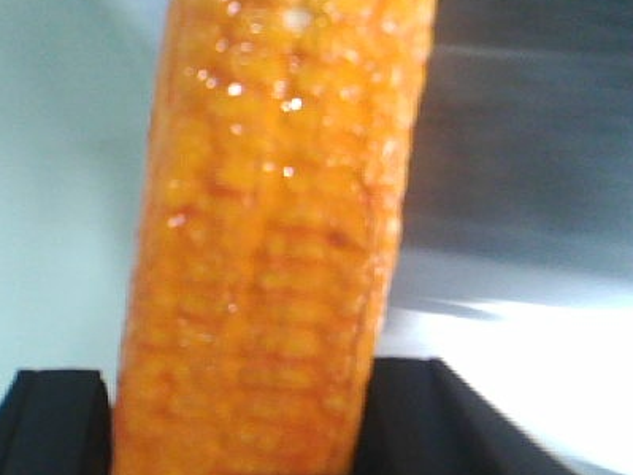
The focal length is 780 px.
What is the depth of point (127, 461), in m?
0.103
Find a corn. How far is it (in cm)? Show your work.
Position in the image: (291, 78)
Edge pixels: (144, 212), (396, 253)
Size in pixels = √((396 - 144)² + (253 - 212)²) = 255 px
Physical size ≈ 3.3 cm
Depth = focal length × physical size / size in pixels = 780 × 3.3 / 255 = 10.1 cm
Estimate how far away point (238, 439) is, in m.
0.099
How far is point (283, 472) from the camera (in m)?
0.100
